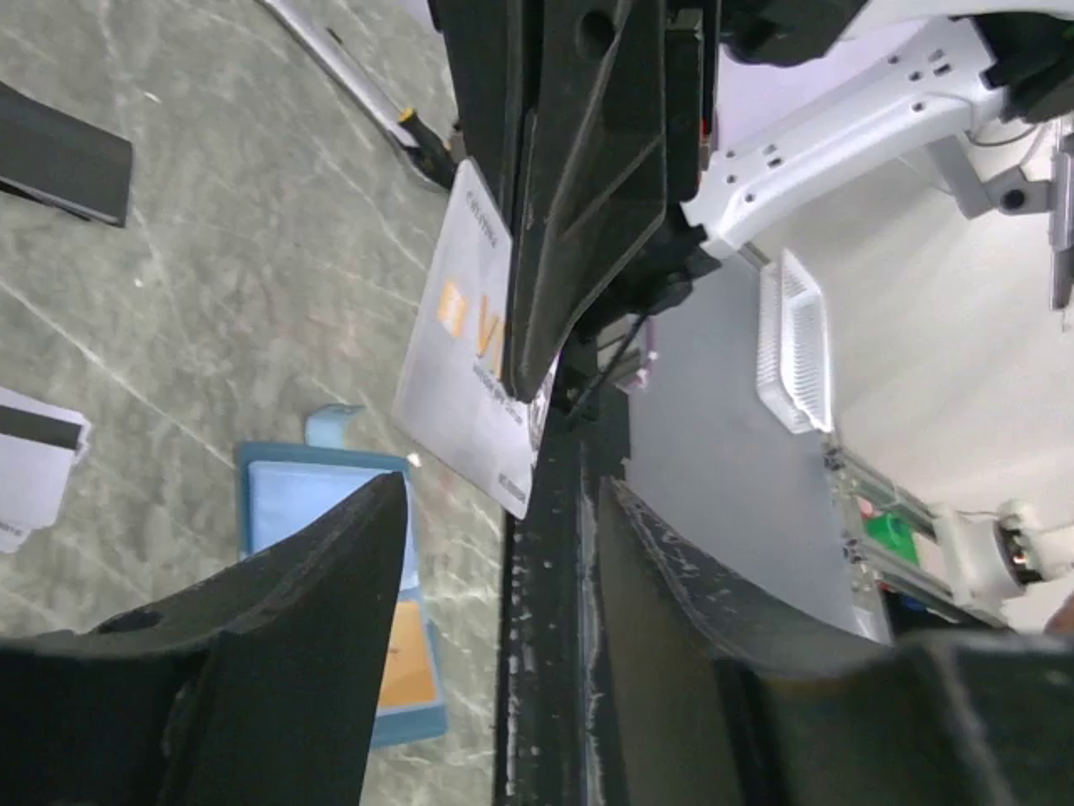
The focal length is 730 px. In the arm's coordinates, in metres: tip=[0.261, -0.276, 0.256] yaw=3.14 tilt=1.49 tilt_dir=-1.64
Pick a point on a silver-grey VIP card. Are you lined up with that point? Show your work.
Silver-grey VIP card: pixel (455, 410)
Where the gripper would land if it went straight down: (147, 686)
Gap right in the picture ≈ -0.013 m, ignoring height (the point only appears right of the landing spot because of the viewpoint)
Gap up in the picture ≈ 0.014 m
Picture right, in the arm's axes = (cos(yaw), sin(yaw)) = (cos(3.14), sin(3.14)) = (-1.000, 0.002)
Picture up, in the arm's axes = (-sin(yaw), cos(yaw)) = (-0.002, -1.000)
Move = gap right · picture right + gap up · picture up = -0.013 · (-1.000, 0.002) + 0.014 · (-0.002, -1.000) = (0.013, -0.014) m
Target = tip + move = (0.261, -0.276) + (0.013, -0.014) = (0.274, -0.290) m
Length of the move = √(0.013² + (-0.014)²) = 0.019 m
Lined up (within 0.02 m)? 0.019 < 0.02, so yes
